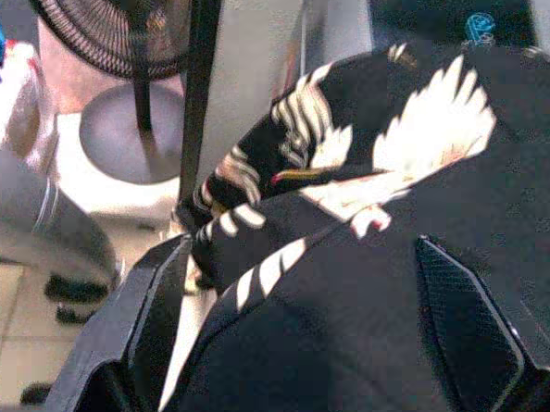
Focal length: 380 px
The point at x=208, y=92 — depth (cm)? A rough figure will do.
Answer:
50 centimeters
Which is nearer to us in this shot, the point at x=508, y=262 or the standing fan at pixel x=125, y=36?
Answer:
The point at x=508, y=262
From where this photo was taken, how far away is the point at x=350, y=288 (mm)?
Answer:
108 millimeters
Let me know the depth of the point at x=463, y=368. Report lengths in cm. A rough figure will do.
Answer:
9 centimeters
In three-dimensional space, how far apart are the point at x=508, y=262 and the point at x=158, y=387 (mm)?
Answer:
102 millimeters
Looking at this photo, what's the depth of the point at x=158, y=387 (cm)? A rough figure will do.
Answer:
8 centimeters
